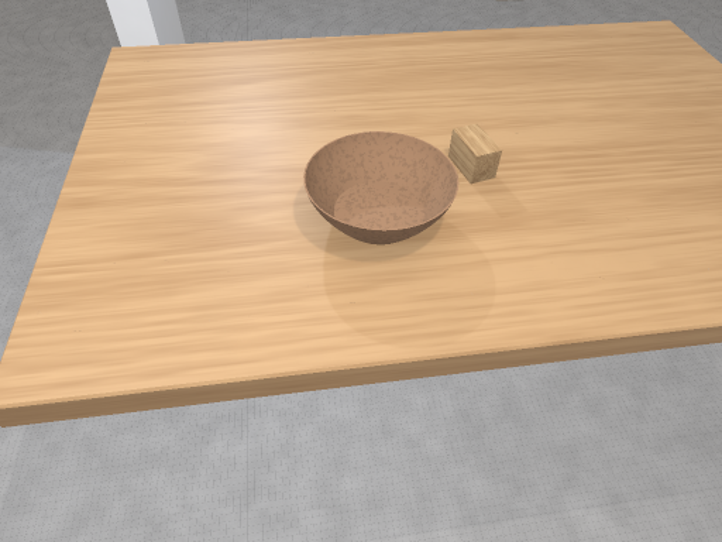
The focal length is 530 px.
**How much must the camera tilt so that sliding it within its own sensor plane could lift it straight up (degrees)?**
49

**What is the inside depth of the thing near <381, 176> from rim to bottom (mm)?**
39

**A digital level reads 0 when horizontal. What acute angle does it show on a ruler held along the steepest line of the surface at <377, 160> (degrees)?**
56

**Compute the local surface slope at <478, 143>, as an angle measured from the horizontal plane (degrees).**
0

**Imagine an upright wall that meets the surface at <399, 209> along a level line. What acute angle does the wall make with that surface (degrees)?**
90

